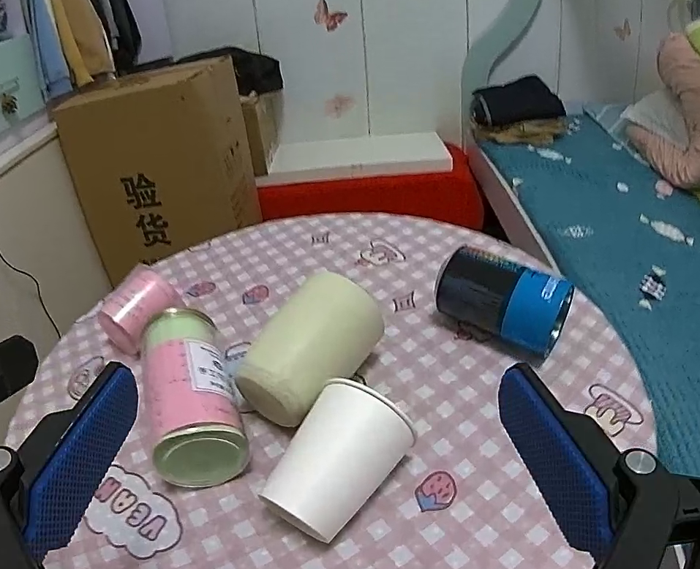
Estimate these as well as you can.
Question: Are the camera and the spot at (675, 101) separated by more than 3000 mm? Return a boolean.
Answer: False

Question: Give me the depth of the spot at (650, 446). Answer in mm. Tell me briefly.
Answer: I'd estimate 269 mm.

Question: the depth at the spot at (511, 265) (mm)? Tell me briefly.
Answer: It's roughly 362 mm from the lens.

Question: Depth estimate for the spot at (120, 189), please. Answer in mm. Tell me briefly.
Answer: The camera is 1069 mm from the spot at (120, 189).

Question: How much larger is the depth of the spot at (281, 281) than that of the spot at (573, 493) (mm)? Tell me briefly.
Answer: 403 mm.

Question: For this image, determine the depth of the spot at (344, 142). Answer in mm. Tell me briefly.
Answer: Maybe 1672 mm.

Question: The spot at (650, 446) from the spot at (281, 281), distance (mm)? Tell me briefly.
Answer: They're about 388 mm apart.

